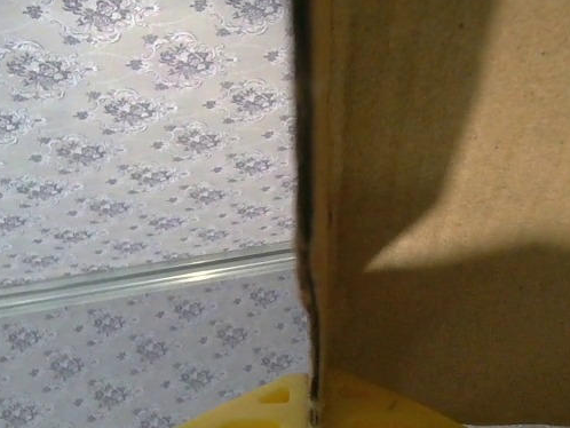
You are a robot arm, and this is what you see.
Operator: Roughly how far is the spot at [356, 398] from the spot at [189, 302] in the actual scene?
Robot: 72.9 cm.
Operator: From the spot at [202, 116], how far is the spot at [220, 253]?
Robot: 33.8 cm.
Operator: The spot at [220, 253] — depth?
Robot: 78.8 cm.
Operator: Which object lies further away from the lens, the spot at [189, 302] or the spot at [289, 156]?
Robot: The spot at [189, 302].
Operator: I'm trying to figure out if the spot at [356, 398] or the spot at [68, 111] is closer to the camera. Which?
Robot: The spot at [356, 398].
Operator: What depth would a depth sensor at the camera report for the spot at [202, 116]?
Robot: 50.1 cm.
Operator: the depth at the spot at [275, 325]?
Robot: 76.2 cm.
